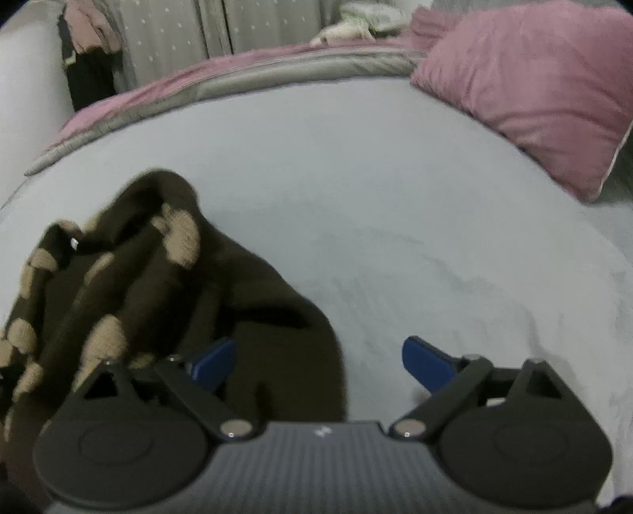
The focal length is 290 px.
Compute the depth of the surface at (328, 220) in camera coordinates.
306 mm
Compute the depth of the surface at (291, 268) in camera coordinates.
265 mm
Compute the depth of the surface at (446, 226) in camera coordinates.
285 mm
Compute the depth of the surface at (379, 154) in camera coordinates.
399 mm
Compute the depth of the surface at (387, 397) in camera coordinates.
180 mm
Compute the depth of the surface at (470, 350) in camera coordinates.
194 mm
